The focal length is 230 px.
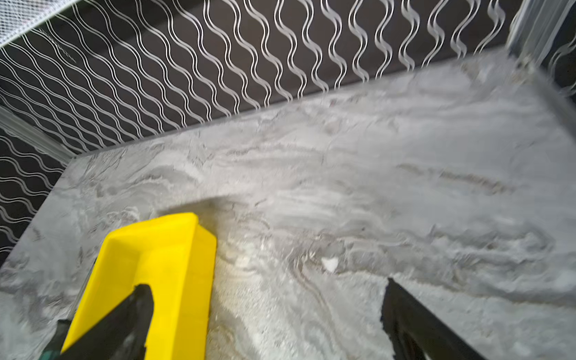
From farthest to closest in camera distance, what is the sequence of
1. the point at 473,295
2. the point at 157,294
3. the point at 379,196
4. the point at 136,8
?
1. the point at 136,8
2. the point at 157,294
3. the point at 379,196
4. the point at 473,295

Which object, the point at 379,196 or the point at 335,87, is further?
the point at 335,87

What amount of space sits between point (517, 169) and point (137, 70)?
0.688 meters

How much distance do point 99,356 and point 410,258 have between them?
1.001 feet

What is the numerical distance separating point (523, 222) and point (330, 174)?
223 mm

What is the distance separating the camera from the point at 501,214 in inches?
11.32

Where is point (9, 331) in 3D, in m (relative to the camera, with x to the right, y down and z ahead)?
(-0.551, 0.280, 0.430)

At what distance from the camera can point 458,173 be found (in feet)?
1.057

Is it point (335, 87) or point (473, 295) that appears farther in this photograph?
point (335, 87)

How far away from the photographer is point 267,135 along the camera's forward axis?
18.52 inches

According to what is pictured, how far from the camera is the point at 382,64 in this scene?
1.511 ft

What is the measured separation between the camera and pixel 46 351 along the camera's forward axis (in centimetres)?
35.7

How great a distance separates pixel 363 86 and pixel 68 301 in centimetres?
68.5

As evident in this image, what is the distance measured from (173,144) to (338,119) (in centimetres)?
40.5

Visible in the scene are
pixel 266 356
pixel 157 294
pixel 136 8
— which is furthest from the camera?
pixel 136 8

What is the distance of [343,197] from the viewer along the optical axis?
0.356 m

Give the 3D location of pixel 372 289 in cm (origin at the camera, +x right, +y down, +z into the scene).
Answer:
(9.8, 12.1, 29.0)

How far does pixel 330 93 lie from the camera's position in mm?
473

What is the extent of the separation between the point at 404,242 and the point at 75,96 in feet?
2.603

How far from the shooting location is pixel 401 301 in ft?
0.295

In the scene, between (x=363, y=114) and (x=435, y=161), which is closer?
(x=435, y=161)

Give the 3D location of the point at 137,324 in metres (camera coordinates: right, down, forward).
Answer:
(-0.054, 0.048, 0.081)

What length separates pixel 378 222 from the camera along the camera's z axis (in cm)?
32.4
